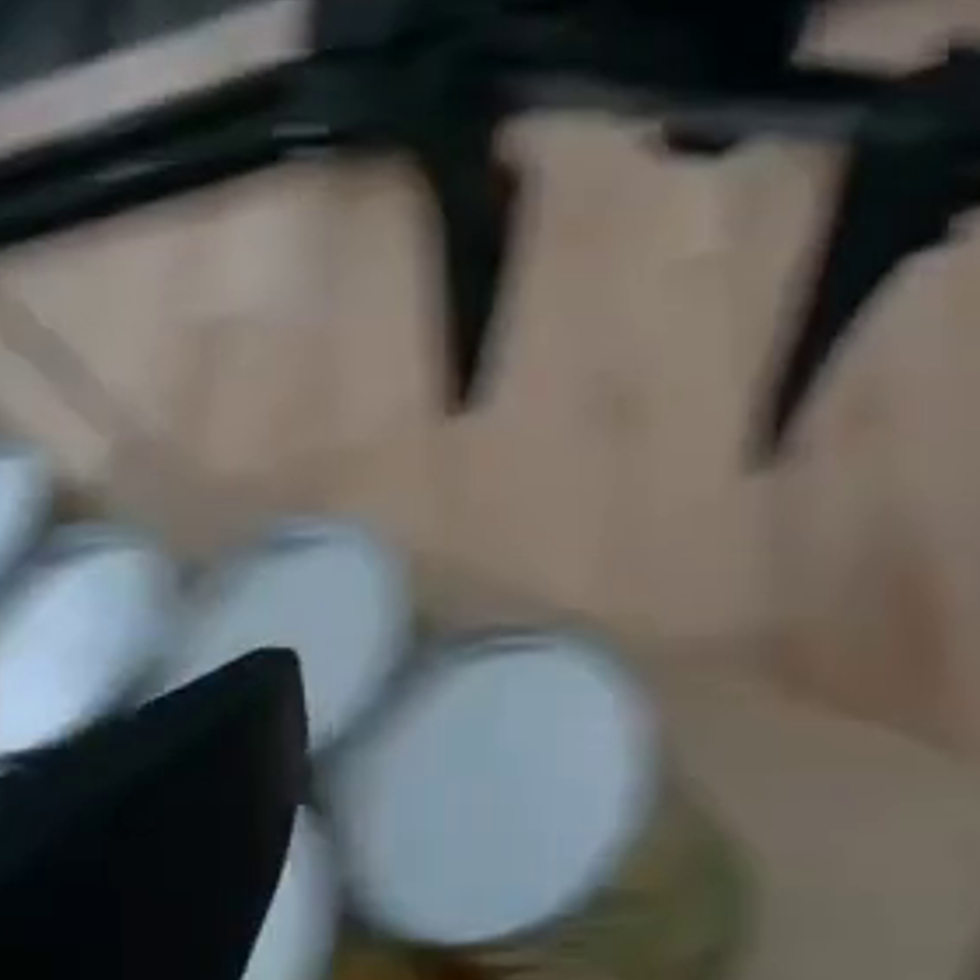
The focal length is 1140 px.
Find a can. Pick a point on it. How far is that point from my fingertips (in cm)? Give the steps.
Where the fingertips would meet: pixel (725, 719), depth ≈ 11.0 cm
Can: pixel (537, 859), depth ≈ 21.2 cm
Forward = object depth − fingertip depth = 21.2 − 11.0 = 10.2 cm
Right of the fingertips ≈ -2.6 cm
Down from the fingertips ≈ 4.4 cm
Distance = √(forward² + right² + down²) = √(10.2² + (-2.6)² + 4.4²) = 11.4 cm
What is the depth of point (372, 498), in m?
0.47
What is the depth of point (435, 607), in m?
0.38
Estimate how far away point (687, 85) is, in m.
0.26
